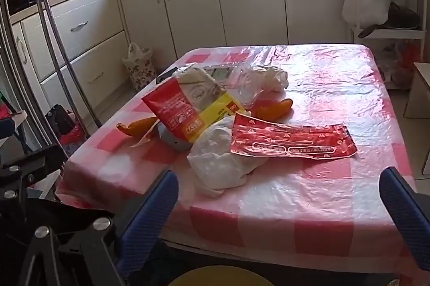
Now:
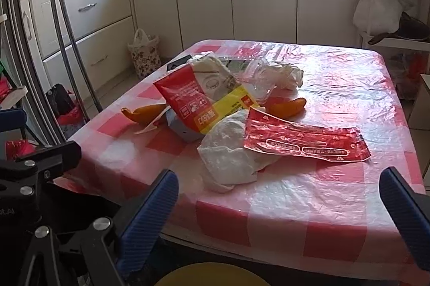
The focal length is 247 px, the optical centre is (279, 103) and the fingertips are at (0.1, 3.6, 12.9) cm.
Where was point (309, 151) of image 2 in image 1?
[295, 151]
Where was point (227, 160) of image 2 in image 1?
[215, 166]
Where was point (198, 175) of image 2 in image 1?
[190, 182]
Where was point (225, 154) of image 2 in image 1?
[213, 160]
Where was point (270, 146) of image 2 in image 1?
[256, 149]
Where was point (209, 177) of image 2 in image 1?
[200, 183]
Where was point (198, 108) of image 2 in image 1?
[185, 118]
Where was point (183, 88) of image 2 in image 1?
[169, 101]
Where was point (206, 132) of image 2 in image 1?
[194, 140]
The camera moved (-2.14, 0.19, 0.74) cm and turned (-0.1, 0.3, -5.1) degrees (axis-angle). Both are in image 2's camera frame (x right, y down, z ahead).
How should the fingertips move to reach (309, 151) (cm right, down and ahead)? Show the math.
Match in image 1: (295, 151)
Lens distortion: small
Without the rotation = (295, 151) rotated by (0.1, -0.3, 5.1) degrees = (289, 152)
Shift in x = 289 - 309 = -20 px
Pixels from centre = 289 - 279 = 10 px
Depth = (focal length * move right - pixels from centre * move ahead) / shift = (247 * (-2.14) - 10 * 0.74) / (-20) = (-528.58 - 7.4) / (-20) = -535.98 / (-20) = 26.8 cm
Right of the camera ≈ 3.4 cm
Down from the camera ≈ 5.3 cm
From the fingertips = (right, down, depth) - fingertips = (3.4, 5.3, 26.8) - (0.1, 3.6, 12.9) = (3.3, 1.7, 13.9) cm
Would the fingertips close on that exact spot? no
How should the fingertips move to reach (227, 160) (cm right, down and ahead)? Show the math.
Match in image 1: (215, 166)
Lens distortion: small
Without the rotation = (215, 166) rotated by (0.1, -0.3, 5.1) degrees = (208, 160)
Shift in x = 208 - 227 = -19 px
Pixels from centre = 208 - 279 = -71 px
Depth = (focal length * move right - pixels from centre * move ahead) / shift = (247 * (-2.14) - (-71) * 0.74) / (-19) = (-528.58 - (-52.54)) / (-19) = -476.04 / (-19) = 25.1 cm
Right of the camera ≈ -5.4 cm
Down from the camera ≈ 6.0 cm
From the fingertips = (right, down, depth) - fingertips = (-5.4, 6.0, 25.1) - (0.1, 3.6, 12.9) = (-5.5, 2.4, 12.2) cm
Would the fingertips close on that exact spot? no
